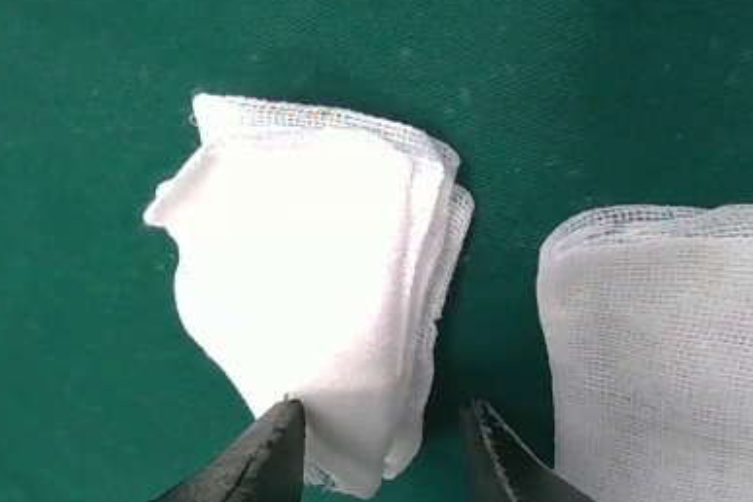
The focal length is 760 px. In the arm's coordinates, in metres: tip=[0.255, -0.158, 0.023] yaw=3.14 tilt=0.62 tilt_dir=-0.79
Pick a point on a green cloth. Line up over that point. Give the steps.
Green cloth: at (631, 8)
Where the gripper would land: (383, 413)
Error right in the picture ~ 0.038 m
Error up in the picture ~ 0.076 m
Picture right, in the arm's axes = (cos(yaw), sin(yaw)) = (cos(3.14), sin(3.14)) = (-1.000, 0.002)
Picture up, in the arm's axes = (-sin(yaw), cos(yaw)) = (-0.002, -1.000)
Move = error right * picture right + error up * picture up = 0.038 * (-1.000, 0.002) + 0.076 * (-0.002, -1.000) = (-0.038, -0.076) m
Target = tip + move = (0.255, -0.158) + (-0.038, -0.076) = (0.217, -0.234) m
Distance to move = sqrt((-0.038)**2 + (-0.076)**2) = 0.085 m
Lined up before the move (within 0.02 m)? 0.085 >= 0.02, so no
